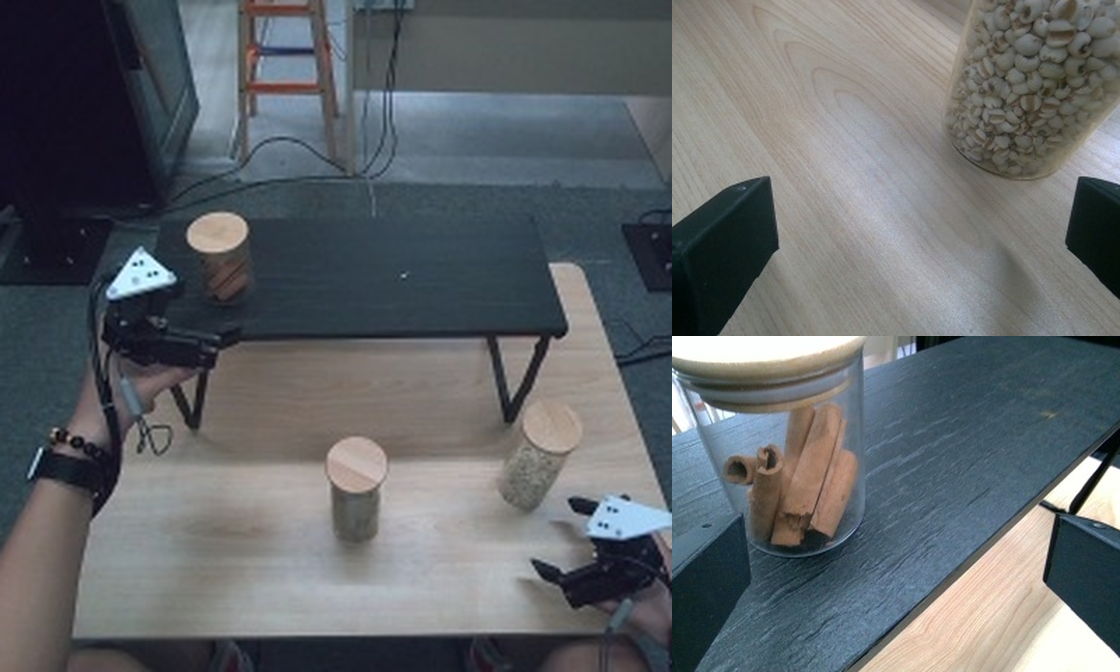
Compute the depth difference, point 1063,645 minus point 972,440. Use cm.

11.6 cm

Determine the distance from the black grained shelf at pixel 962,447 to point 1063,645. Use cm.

25.4 cm

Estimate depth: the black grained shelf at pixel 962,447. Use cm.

20.3 cm

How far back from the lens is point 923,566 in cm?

13.6 cm

